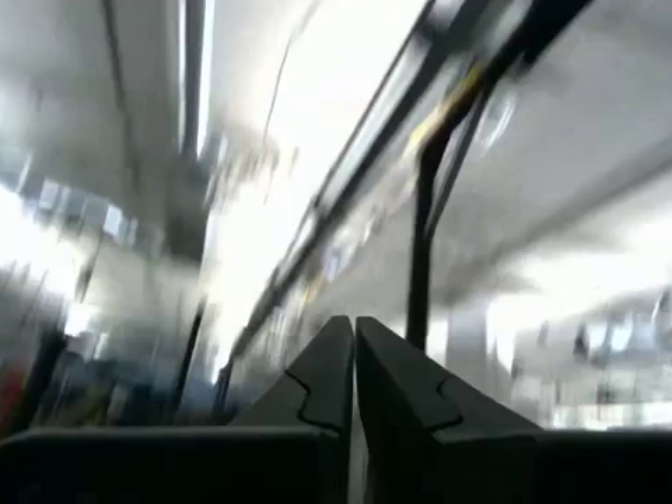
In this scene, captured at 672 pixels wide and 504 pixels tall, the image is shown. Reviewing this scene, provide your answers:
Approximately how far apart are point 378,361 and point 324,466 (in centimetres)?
4.7

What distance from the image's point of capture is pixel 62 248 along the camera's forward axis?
2845mm

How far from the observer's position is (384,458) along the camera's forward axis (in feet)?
0.258

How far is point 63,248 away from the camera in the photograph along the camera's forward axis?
2.847 meters

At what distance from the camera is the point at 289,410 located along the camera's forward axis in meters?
0.062

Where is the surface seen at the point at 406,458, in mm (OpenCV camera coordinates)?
(10, 30, 67)

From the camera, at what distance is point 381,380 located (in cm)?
7.9

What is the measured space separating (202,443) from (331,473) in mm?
10

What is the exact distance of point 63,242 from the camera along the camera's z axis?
2.854 metres

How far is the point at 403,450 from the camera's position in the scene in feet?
0.223

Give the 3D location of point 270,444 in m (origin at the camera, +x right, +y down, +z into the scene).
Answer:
(-0.005, 0.015, 0.034)

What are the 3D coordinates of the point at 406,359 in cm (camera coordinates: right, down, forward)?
(1.2, 1.9, 8.0)

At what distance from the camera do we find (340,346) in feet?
0.281

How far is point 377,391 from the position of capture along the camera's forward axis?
0.081 m
